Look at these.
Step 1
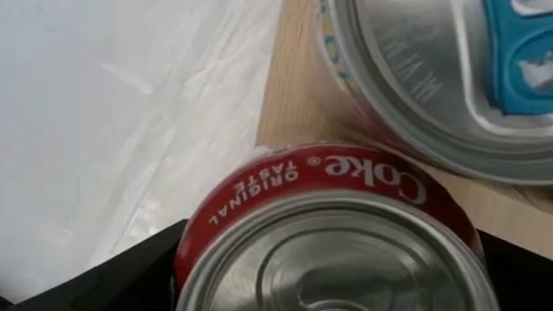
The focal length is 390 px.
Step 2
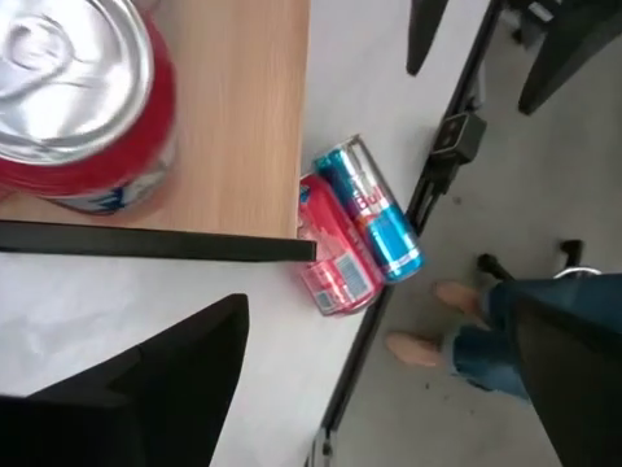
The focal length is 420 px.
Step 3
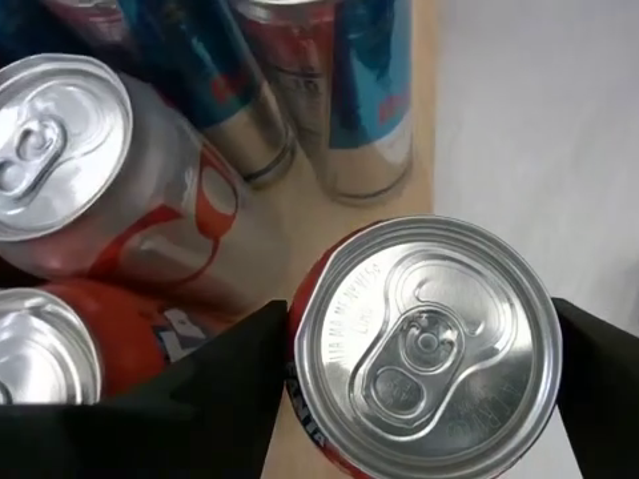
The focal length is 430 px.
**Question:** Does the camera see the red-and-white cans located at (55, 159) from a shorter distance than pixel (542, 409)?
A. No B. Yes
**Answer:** A

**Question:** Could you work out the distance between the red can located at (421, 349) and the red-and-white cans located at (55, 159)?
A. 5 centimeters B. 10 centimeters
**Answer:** B

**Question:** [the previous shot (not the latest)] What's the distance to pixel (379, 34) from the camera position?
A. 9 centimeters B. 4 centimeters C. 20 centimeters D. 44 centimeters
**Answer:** D

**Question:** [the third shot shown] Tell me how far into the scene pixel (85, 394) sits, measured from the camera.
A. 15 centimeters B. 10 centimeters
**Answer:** B

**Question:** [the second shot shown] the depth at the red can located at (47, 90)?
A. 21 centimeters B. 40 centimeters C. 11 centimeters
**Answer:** C

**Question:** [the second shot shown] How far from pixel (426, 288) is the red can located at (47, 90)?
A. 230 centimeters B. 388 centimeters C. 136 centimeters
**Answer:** C

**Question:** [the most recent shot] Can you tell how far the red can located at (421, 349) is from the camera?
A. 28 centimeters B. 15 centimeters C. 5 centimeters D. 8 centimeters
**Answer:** D

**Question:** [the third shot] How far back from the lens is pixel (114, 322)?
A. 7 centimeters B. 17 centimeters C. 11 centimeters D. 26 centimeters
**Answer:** C

